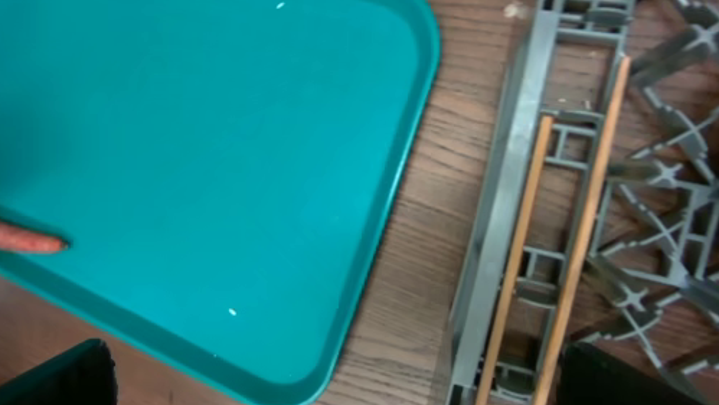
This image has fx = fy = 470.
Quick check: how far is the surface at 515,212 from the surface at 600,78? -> About 12.9 cm
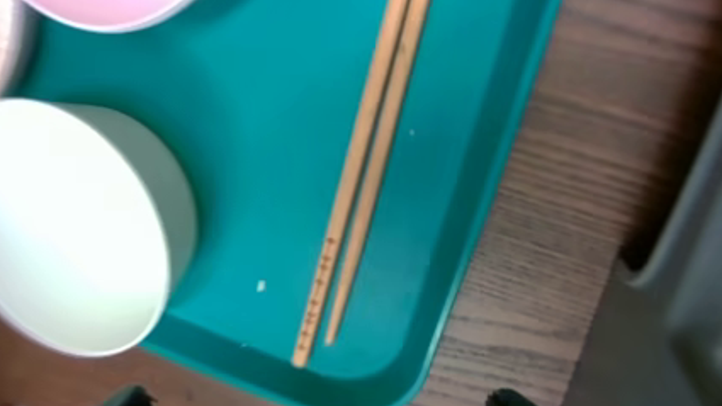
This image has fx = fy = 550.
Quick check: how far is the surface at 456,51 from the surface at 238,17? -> About 8.9 cm
